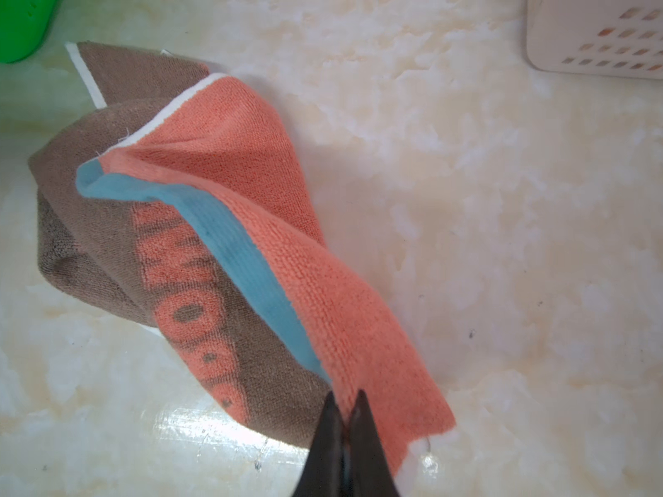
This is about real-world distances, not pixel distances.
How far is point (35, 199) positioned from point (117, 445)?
17.4cm

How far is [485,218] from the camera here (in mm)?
183

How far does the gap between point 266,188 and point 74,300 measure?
15.7cm

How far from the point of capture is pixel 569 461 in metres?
0.16

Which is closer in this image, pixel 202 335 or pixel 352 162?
pixel 202 335

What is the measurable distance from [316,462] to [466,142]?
0.20 metres

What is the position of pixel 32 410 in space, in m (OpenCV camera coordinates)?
(-0.199, 0.101, 0.195)

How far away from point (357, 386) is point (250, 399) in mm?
97

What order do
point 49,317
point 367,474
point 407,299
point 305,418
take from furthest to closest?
point 49,317, point 407,299, point 305,418, point 367,474

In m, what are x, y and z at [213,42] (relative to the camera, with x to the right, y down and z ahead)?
(-0.090, -0.148, 0.218)

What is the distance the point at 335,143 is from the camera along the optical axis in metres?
0.20

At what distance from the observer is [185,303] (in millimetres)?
163

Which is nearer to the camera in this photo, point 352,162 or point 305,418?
point 305,418

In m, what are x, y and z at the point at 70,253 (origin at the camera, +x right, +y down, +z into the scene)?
(-0.161, 0.003, 0.180)

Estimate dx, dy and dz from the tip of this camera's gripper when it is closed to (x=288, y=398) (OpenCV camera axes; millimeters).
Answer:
(-28, 30, 67)

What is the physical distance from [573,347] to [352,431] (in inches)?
6.93

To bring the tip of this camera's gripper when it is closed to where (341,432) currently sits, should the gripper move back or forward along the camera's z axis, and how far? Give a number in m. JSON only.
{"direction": "back", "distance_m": 0.019}

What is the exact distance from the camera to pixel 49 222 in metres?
0.18

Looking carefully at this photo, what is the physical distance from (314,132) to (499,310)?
16.9cm

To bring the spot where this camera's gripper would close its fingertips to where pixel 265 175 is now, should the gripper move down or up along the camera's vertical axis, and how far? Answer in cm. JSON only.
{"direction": "up", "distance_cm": 9.3}

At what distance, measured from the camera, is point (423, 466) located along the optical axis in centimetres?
16.9

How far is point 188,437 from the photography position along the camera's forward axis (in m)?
0.18

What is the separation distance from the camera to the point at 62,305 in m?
0.20

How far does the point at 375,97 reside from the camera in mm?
201

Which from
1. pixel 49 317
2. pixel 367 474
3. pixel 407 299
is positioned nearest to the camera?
pixel 367 474

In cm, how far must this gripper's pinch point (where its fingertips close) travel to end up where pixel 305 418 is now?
7.8

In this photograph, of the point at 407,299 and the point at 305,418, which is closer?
the point at 305,418
